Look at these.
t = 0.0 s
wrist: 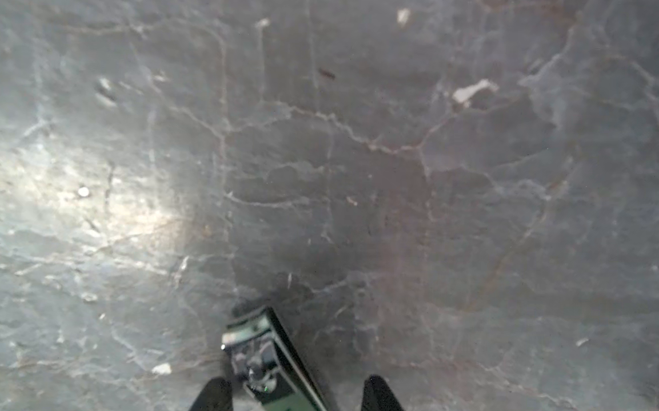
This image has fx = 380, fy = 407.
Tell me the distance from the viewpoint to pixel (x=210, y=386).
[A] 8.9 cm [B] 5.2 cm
[A] 8.9 cm
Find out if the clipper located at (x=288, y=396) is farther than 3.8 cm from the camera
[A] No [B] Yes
[B] Yes
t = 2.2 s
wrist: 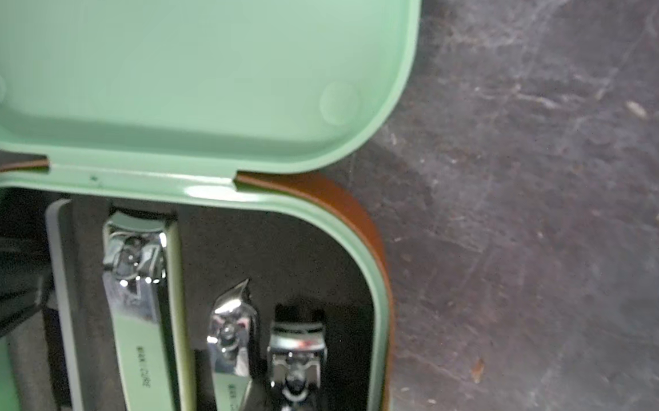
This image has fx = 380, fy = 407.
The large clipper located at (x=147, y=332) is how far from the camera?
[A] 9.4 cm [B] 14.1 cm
[A] 9.4 cm
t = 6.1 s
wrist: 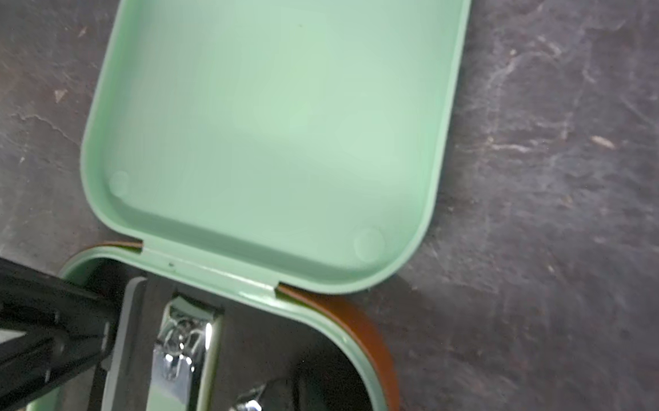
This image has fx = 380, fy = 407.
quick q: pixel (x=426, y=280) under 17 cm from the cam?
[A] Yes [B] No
[A] Yes
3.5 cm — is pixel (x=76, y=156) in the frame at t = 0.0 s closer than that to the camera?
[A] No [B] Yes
[A] No
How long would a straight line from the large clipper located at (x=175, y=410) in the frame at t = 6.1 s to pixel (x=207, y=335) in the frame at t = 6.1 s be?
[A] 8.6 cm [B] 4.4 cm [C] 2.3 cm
[C] 2.3 cm
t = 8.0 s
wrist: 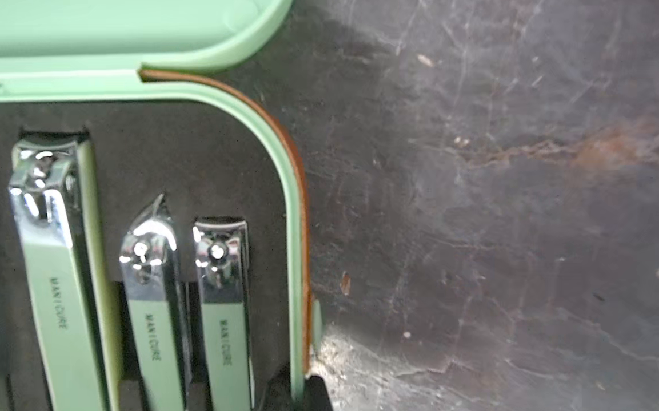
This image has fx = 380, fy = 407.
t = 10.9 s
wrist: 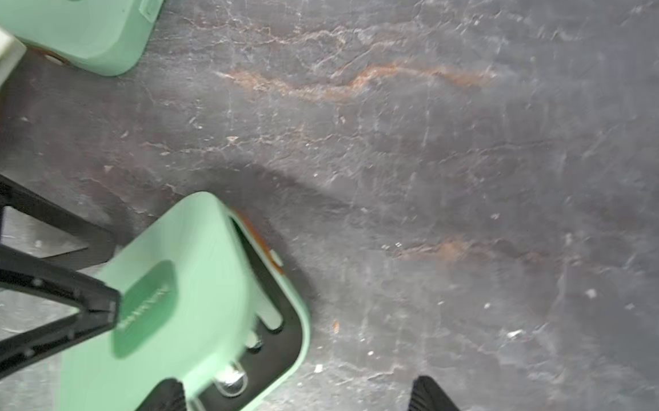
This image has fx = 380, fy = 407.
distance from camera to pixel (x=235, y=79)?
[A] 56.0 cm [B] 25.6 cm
[B] 25.6 cm
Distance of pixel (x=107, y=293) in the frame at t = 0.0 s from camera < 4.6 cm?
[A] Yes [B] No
[B] No
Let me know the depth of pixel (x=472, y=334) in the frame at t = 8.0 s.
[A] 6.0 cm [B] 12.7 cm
[B] 12.7 cm
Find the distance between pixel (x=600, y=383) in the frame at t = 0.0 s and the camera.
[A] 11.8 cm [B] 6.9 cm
[A] 11.8 cm
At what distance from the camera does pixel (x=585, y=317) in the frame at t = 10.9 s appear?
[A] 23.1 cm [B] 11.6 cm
[A] 23.1 cm
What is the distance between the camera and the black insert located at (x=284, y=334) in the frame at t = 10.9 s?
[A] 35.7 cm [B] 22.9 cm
[B] 22.9 cm
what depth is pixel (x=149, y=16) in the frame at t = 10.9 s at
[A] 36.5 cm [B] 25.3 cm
[B] 25.3 cm
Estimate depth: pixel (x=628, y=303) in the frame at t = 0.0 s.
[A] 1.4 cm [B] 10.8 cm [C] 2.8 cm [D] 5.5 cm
[B] 10.8 cm
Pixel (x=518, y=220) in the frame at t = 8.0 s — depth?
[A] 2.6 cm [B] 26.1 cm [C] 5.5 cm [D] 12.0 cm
[D] 12.0 cm
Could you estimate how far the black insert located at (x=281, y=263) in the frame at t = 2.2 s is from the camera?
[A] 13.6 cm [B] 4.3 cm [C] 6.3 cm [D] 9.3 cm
[D] 9.3 cm
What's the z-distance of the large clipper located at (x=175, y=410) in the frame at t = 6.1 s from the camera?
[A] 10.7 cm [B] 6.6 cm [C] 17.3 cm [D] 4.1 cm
[A] 10.7 cm
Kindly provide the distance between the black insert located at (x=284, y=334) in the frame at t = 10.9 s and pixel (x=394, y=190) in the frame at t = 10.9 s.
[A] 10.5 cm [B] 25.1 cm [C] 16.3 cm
[A] 10.5 cm
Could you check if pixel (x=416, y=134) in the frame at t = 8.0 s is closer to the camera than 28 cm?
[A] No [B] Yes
[B] Yes
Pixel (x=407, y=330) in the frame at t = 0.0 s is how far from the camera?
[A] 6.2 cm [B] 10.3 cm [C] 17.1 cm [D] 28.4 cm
[B] 10.3 cm
